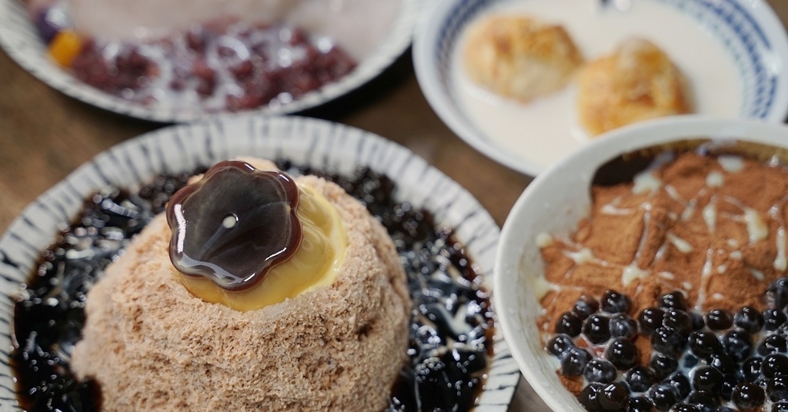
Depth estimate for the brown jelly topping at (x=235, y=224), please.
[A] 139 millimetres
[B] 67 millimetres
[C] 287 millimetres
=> C
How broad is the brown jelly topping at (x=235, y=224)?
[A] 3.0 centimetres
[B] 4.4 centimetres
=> B
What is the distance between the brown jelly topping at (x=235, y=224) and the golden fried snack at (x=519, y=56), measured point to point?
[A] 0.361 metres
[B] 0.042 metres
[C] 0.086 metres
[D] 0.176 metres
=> D
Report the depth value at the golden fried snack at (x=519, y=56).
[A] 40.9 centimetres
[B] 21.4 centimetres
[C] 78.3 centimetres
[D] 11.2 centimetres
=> A
